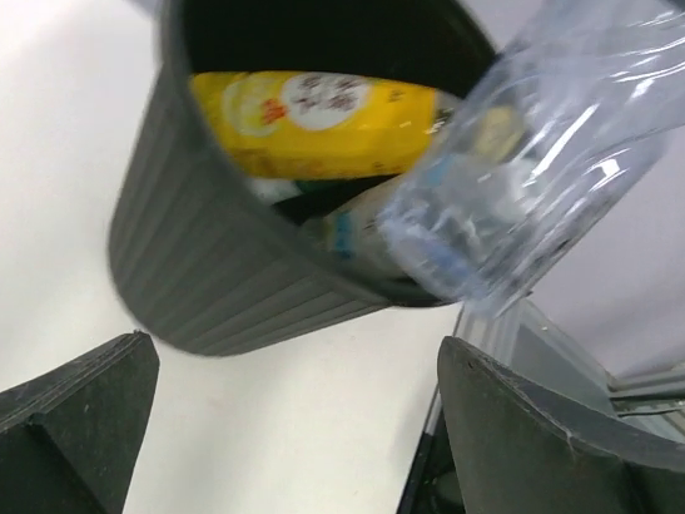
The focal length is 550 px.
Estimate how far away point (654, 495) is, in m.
0.05
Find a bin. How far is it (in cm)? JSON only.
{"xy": [228, 285], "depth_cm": 30.2}
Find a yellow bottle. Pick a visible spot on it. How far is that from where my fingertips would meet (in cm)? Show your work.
Where the fingertips would meet: at (294, 345), depth ≈ 14.9 cm
Yellow bottle: at (306, 124), depth ≈ 32.0 cm
Ahead = object depth − fingertip depth = 32.0 − 14.9 = 17.1 cm
Right of the fingertips ≈ 0.2 cm
Down from the fingertips ≈ -11.1 cm
Straight-line distance = √(ahead² + right² + down²) = √(17.1² + 0.2² + (-11.1)²) = 20.4 cm
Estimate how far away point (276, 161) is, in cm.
33.8
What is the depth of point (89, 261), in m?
0.45
